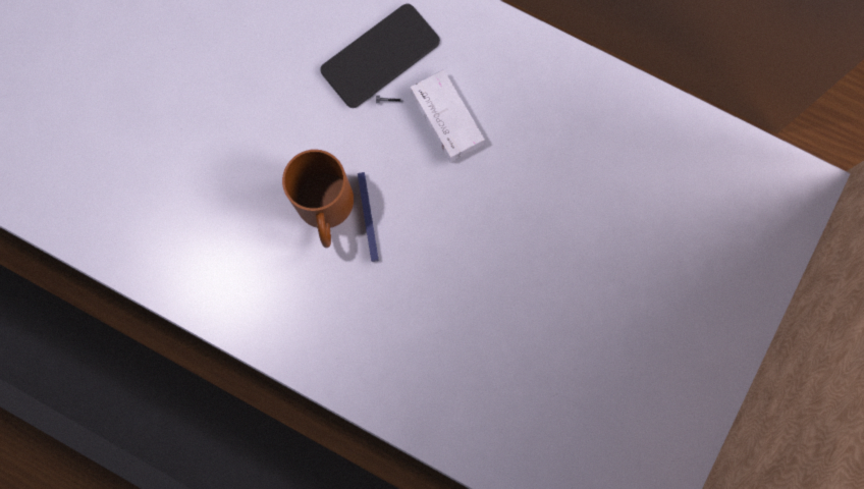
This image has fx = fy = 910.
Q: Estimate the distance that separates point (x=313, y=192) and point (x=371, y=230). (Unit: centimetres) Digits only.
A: 9.6
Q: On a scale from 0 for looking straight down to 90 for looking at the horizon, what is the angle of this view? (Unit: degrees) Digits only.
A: 11
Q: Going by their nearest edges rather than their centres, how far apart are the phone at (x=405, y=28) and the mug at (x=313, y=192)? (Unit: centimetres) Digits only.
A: 9.4
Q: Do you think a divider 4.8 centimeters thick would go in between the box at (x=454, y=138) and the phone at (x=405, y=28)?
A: nope
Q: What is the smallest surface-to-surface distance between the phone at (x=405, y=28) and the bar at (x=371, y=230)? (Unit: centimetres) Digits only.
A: 9.4
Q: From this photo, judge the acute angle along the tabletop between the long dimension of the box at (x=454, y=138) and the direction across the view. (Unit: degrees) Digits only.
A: 61
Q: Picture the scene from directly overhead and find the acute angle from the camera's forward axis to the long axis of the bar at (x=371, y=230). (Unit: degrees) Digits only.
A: 7
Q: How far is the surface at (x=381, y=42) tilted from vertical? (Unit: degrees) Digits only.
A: 90
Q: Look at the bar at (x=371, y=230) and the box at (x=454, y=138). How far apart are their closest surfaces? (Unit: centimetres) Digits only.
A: 10.7
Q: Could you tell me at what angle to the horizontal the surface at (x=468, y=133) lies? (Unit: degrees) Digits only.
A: 0
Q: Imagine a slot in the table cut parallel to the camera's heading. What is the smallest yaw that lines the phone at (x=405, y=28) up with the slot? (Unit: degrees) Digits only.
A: 54
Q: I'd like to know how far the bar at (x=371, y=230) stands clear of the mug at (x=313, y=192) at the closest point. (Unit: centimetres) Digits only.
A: 1.0
